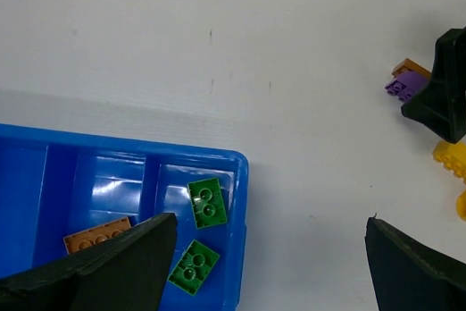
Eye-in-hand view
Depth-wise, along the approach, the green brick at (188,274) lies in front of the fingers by 7.1 cm.
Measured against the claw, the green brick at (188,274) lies left.
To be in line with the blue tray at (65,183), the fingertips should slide 20.5 cm to the left.
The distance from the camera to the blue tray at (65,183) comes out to 33.5 cm.
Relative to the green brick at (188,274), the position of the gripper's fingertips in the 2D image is higher.
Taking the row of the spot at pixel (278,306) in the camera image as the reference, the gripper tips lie above it.
